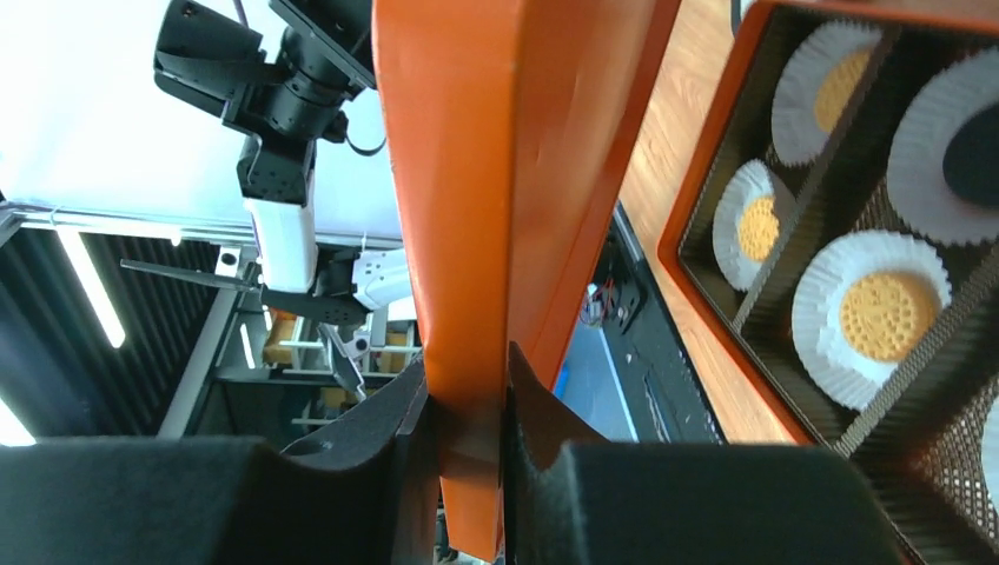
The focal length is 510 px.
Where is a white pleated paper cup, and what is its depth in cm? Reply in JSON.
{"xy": [956, 223], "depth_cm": 23.5}
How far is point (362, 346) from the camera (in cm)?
76.6
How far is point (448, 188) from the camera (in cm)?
6.9
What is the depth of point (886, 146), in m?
0.270
